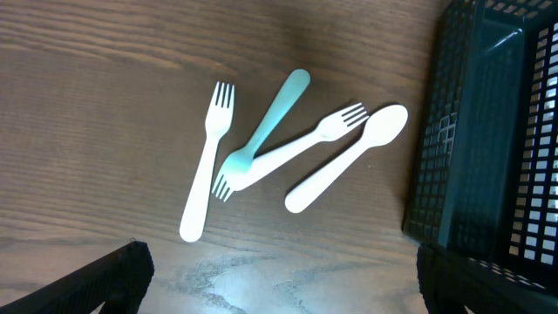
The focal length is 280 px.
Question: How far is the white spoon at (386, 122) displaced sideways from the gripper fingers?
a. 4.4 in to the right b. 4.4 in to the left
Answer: a.

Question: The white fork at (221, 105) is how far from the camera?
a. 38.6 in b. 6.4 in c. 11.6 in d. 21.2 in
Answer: c.

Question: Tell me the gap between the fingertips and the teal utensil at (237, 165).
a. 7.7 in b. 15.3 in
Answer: a.

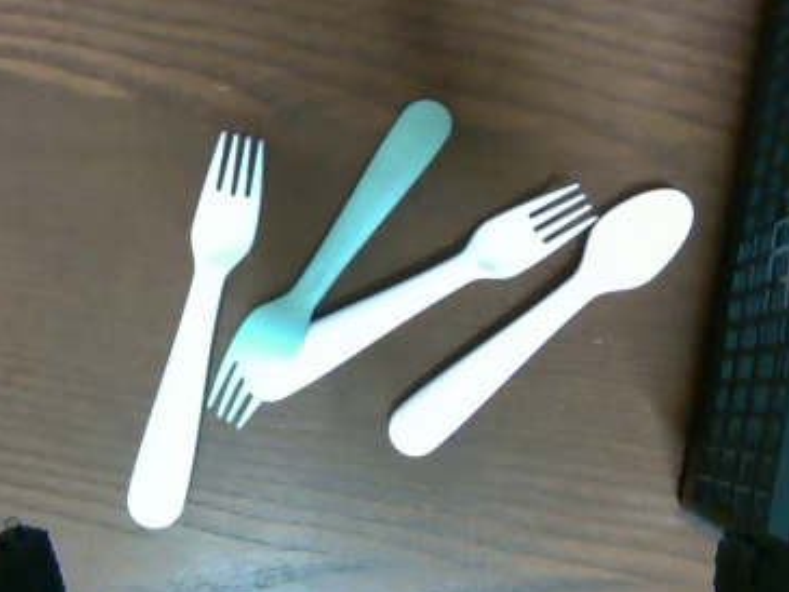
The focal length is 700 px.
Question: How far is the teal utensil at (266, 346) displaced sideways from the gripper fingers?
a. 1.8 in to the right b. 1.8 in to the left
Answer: b.

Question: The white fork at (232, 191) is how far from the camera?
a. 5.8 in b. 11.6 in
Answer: b.

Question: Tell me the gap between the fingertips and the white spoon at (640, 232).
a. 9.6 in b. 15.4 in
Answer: a.

